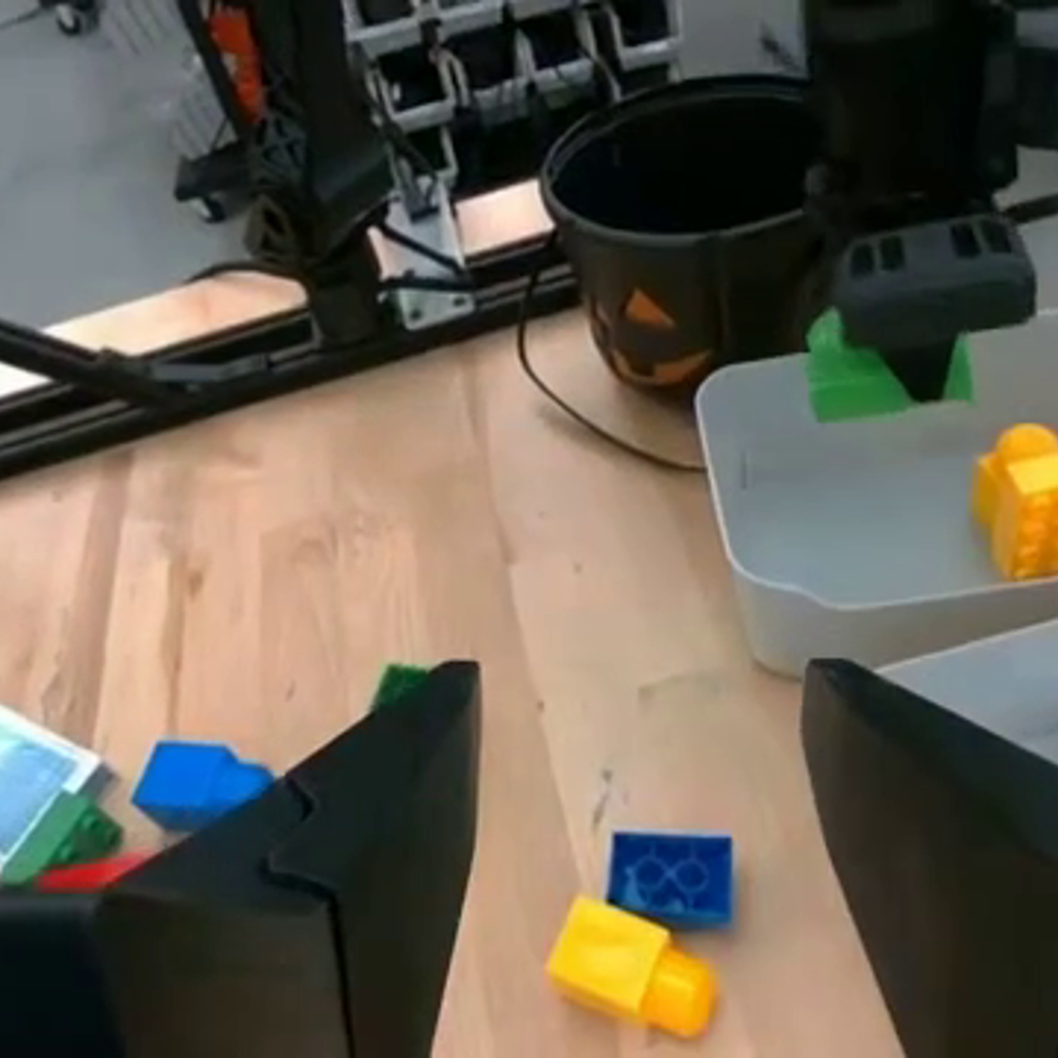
If a scanner bar swept this photo starting at its right side, which would it pass over later, the blue block at 671,868 or the green block at 69,839? -> The green block
To make space for a caption beside the green block at 69,839, away from the blue block at 671,868, should the image be padded on the right or left edge? -> Left
